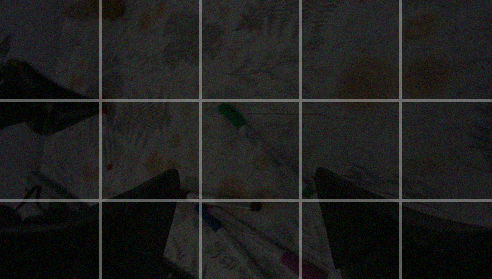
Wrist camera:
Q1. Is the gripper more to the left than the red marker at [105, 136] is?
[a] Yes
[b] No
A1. b

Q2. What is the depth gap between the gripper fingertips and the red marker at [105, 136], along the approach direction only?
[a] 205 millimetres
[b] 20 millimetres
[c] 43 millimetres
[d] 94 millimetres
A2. a

